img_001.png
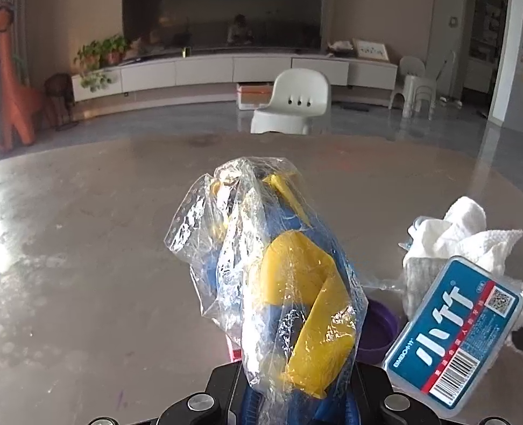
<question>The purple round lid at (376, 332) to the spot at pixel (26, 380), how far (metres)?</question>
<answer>Going straight from the purple round lid at (376, 332) to the spot at pixel (26, 380) covers 0.26 m.</answer>
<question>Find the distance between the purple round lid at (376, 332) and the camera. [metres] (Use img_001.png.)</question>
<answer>The scene depth at the purple round lid at (376, 332) is 0.21 m.</answer>
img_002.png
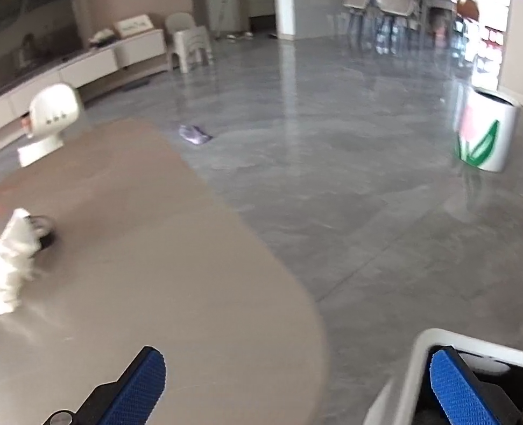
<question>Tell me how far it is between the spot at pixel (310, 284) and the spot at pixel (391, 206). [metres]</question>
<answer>The direct distance between the spot at pixel (310, 284) and the spot at pixel (391, 206) works out to 0.40 m.</answer>
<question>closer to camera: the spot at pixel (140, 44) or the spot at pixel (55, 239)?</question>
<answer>From the camera's viewpoint, the closer of the spot at pixel (140, 44) and the spot at pixel (55, 239) is the spot at pixel (55, 239).</answer>
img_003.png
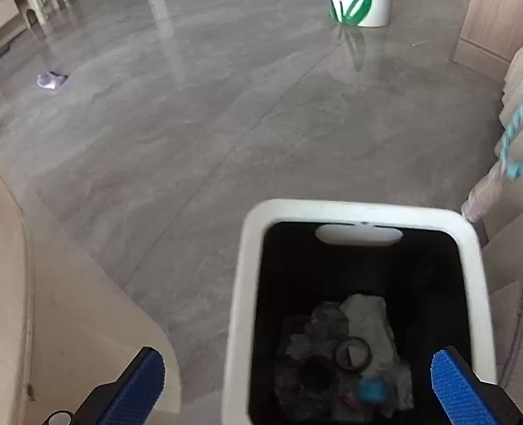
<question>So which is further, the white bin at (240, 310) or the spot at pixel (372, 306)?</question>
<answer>Out of the white bin at (240, 310) and the spot at pixel (372, 306), the one further from the camera is the spot at pixel (372, 306).</answer>
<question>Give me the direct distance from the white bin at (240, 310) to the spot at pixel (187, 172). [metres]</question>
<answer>The 3D distance between the white bin at (240, 310) and the spot at pixel (187, 172) comes to 0.52 m.</answer>
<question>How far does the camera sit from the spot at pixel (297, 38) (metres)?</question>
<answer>As far as I can tell, the spot at pixel (297, 38) is 1.02 m from the camera.</answer>
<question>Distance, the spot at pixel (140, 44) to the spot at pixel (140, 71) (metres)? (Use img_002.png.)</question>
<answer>The spot at pixel (140, 44) and the spot at pixel (140, 71) are 0.28 m apart.</answer>
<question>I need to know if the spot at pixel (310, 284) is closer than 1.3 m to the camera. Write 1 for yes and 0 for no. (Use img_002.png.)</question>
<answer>1</answer>
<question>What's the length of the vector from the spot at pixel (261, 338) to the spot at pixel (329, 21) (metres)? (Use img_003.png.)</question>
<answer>In the real scene, the spot at pixel (261, 338) and the spot at pixel (329, 21) are separated by 1.20 m, point to point.</answer>
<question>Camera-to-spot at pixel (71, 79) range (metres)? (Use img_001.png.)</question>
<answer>The spot at pixel (71, 79) is at a depth of 2.44 m.</answer>
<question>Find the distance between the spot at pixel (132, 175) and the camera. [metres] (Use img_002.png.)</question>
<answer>The range from the camera to the spot at pixel (132, 175) is 0.43 m.</answer>
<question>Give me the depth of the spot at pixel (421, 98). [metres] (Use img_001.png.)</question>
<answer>Looking through the camera, the spot at pixel (421, 98) is about 2.62 m away.</answer>
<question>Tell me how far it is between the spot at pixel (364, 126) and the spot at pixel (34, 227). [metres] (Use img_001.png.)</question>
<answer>Going straight from the spot at pixel (364, 126) to the spot at pixel (34, 227) covers 2.27 m.</answer>
